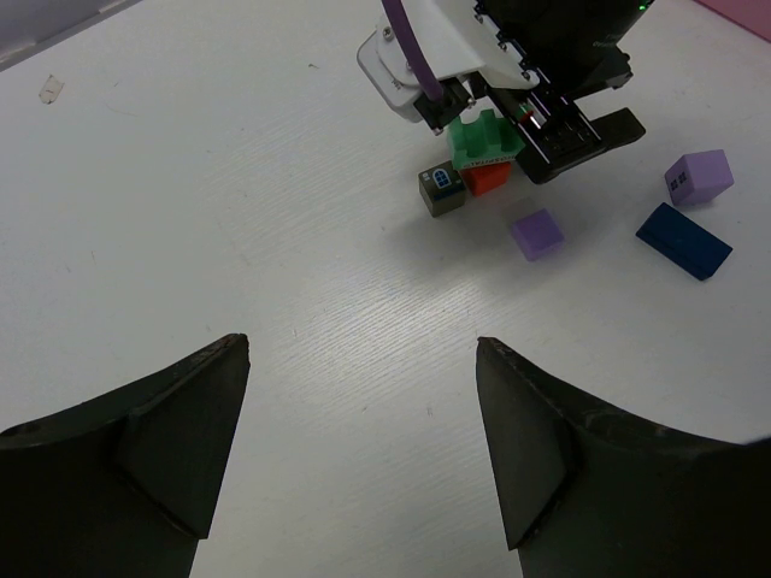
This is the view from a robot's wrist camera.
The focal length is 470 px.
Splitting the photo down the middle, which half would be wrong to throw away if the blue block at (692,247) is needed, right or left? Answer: right
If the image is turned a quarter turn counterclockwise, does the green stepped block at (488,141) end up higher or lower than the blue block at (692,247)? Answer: lower
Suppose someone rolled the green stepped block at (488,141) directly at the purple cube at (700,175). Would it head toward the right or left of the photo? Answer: right
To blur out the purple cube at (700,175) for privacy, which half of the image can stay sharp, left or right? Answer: left
